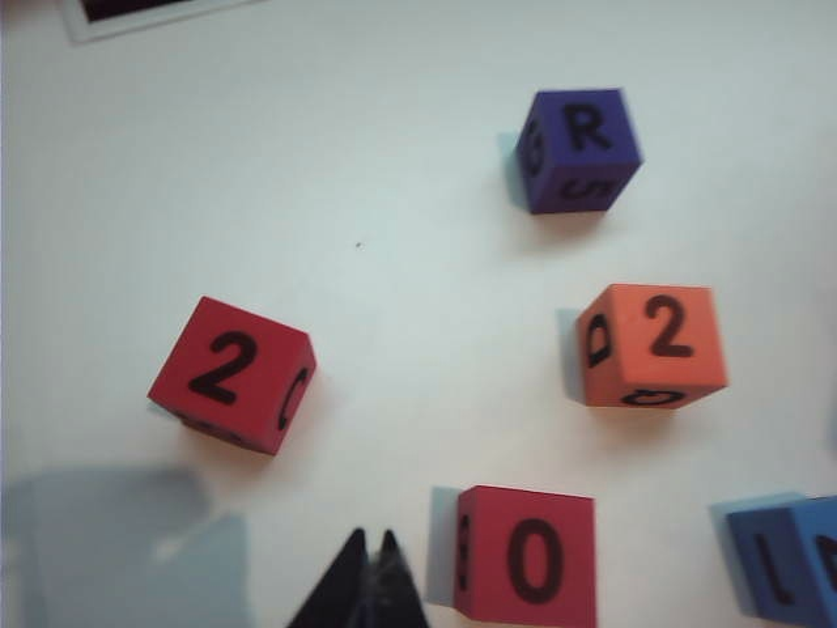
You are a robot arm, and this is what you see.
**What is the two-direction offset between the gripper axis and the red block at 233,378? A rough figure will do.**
left 8 cm and down 7 cm

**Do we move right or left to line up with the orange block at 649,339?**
right

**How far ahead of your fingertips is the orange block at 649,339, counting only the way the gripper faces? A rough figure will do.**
around 18 cm

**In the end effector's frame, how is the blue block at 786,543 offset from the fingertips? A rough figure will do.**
right 17 cm, down 14 cm and forward 12 cm

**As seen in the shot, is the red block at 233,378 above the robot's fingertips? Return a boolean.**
true

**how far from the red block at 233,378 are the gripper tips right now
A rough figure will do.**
around 17 cm

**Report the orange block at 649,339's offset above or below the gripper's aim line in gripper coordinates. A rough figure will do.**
down 7 cm

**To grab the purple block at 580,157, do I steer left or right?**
right

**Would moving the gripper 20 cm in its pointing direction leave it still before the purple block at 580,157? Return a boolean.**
true

